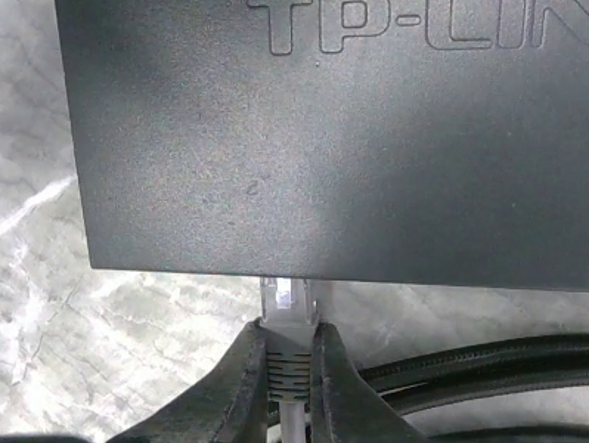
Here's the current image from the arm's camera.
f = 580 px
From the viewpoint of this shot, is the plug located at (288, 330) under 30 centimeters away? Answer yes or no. yes
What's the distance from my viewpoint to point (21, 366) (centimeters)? Somewhere near 17.6 centimeters.
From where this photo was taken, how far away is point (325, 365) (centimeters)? 10.8 centimeters from the camera.
